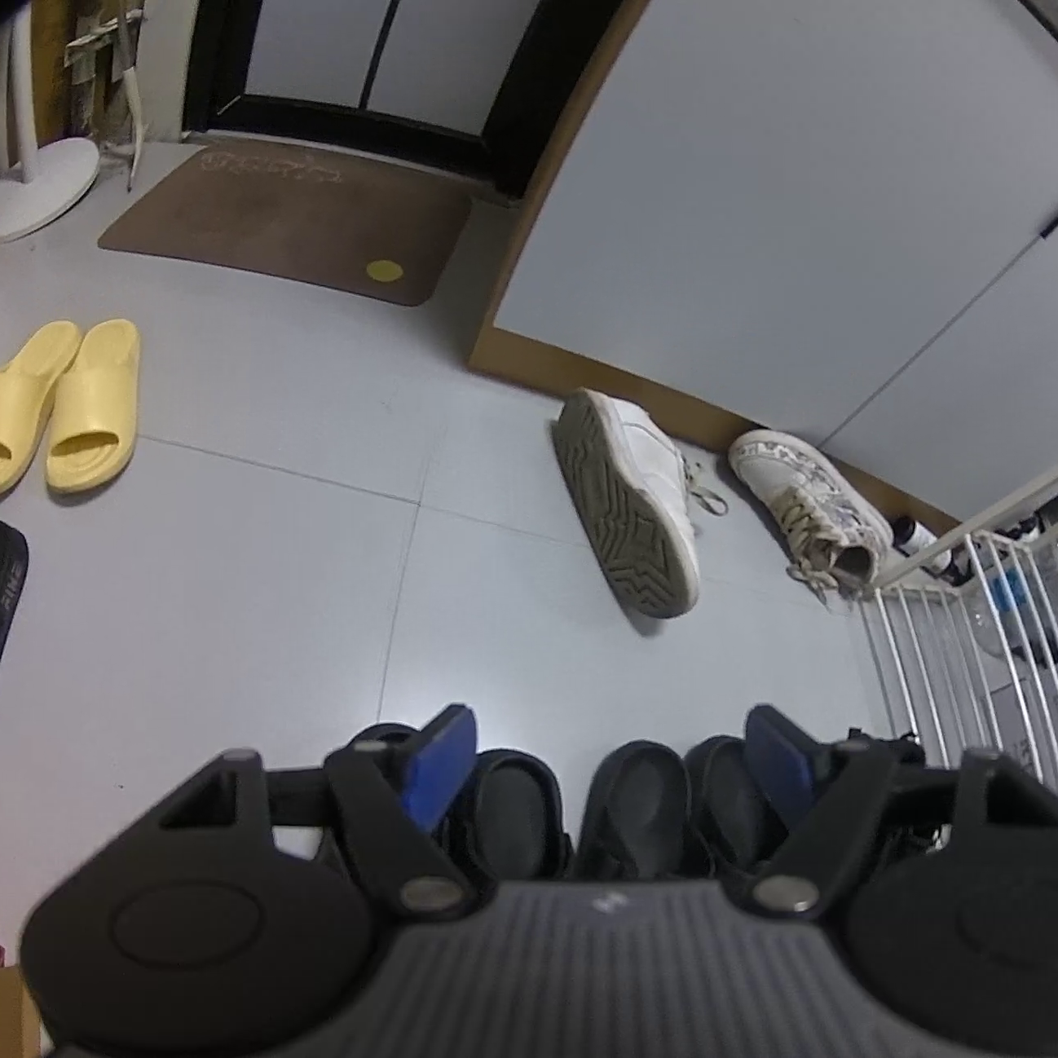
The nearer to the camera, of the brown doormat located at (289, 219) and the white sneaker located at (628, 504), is the white sneaker.
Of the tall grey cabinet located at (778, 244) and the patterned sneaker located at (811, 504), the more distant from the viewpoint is the patterned sneaker.
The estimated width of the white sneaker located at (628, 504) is 12.7 centimeters.
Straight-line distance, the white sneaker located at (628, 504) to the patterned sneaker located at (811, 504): 29.0 centimeters.
